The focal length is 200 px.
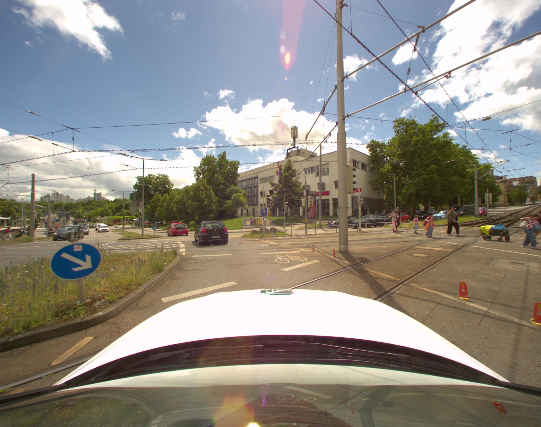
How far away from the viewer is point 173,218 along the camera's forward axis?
160ft

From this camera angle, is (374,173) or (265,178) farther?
(265,178)

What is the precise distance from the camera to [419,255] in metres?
7.12

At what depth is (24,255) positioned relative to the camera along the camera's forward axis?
11.5 meters

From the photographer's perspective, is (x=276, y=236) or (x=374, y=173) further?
(x=374, y=173)

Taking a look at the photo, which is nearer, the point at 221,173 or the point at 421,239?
the point at 421,239

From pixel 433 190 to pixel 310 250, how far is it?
109 ft

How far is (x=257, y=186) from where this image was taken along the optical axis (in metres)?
67.3

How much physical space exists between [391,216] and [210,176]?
155 feet

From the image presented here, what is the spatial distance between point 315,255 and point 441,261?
3.91 m

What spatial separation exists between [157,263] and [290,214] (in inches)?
1638

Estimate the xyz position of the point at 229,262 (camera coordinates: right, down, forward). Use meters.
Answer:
(-1.62, 1.77, 7.25)

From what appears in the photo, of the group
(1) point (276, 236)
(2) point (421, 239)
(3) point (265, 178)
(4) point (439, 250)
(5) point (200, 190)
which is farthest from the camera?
(3) point (265, 178)

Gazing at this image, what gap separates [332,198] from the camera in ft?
125

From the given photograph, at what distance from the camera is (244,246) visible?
1132 cm

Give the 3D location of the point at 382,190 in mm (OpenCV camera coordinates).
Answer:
(23454, -4646, 44028)

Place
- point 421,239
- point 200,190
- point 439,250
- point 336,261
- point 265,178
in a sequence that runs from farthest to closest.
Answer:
point 265,178, point 200,190, point 421,239, point 439,250, point 336,261

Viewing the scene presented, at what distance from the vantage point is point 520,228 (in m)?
7.95

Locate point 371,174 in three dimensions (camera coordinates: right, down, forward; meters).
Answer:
(19.45, -7.54, 40.63)

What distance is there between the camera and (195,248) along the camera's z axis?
1124 cm

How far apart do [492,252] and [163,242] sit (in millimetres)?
18784

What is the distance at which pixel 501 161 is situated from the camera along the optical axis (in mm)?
24450

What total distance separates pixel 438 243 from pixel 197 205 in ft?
109
